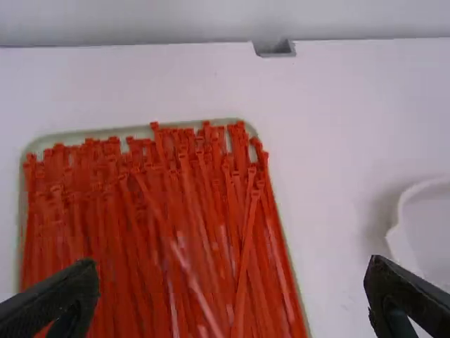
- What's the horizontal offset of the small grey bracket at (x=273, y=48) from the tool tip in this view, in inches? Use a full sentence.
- In the left-right direction, the small grey bracket at (x=273, y=48) is displaced from the claw by 2.7 inches right.
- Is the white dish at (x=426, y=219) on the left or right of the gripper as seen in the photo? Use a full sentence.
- To reach the white dish at (x=426, y=219), the hand has to go right.
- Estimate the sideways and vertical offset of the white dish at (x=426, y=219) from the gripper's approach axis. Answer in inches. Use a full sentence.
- In the end effector's frame, pointing the fingers straight at the white dish at (x=426, y=219) calls for a shift of 10.2 inches right and 5.6 inches down.
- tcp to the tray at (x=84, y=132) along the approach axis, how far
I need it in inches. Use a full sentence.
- Measured along the approach axis, the fingertips are short of the tray at (x=84, y=132) by 8.8 inches.
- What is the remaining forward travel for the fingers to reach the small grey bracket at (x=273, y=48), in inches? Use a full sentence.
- The approach depth from the fingertips to the small grey bracket at (x=273, y=48) is about 16.3 inches.
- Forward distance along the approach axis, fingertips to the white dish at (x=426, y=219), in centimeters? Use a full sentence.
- Depth-wise, along the approach, the white dish at (x=426, y=219) lies in front of the fingers by 22.5 centimeters.
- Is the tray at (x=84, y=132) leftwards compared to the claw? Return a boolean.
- true
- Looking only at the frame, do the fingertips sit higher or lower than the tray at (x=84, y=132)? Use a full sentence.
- The fingertips are lower in the frame.
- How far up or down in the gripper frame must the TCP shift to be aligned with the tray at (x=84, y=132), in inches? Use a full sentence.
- In gripper coordinates, the vertical correction needed to align with the tray at (x=84, y=132) is 0.9 inches down.
